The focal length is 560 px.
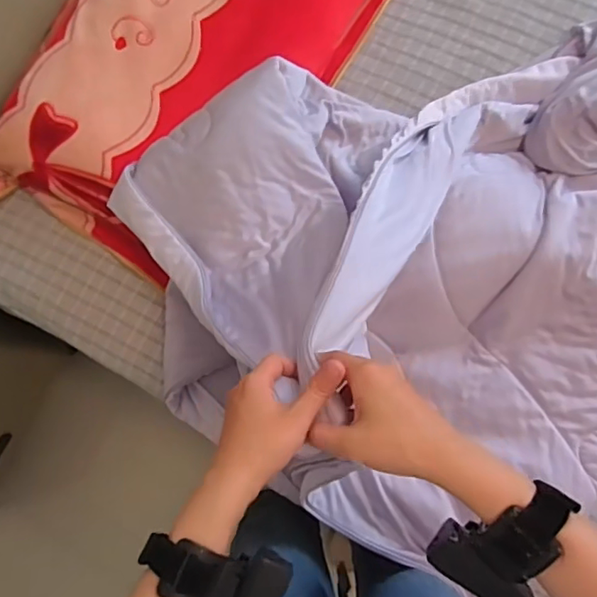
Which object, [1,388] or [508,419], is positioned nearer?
[508,419]

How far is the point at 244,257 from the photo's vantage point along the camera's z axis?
28.19 inches

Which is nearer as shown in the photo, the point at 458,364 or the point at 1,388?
the point at 458,364

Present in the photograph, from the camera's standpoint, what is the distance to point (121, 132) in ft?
2.633

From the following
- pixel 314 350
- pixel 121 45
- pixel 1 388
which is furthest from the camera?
pixel 1 388

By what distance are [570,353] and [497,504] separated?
50.3 centimetres

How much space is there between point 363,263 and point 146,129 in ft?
1.426

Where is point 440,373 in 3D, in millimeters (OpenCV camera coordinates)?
(198, 103, 797)

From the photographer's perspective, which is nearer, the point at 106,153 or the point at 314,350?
the point at 314,350

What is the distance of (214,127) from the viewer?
724 mm

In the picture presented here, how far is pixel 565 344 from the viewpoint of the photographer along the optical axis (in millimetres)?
785

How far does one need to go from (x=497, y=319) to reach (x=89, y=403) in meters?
1.398

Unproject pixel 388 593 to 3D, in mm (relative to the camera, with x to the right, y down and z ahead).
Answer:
(113, 374, 728)

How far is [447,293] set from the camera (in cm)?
77.1

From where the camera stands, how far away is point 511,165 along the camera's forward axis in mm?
801

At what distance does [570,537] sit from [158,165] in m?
0.616

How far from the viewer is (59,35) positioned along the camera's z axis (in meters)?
0.827

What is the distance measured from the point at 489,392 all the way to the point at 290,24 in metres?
0.614

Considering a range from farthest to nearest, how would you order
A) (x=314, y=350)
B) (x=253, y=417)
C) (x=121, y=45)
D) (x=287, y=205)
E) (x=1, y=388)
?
1. (x=1, y=388)
2. (x=121, y=45)
3. (x=287, y=205)
4. (x=314, y=350)
5. (x=253, y=417)

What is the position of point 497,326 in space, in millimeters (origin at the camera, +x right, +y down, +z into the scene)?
(273, 37, 784)

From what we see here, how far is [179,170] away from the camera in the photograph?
728 mm

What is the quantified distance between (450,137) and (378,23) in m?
0.290

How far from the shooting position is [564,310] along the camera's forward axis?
0.776 meters
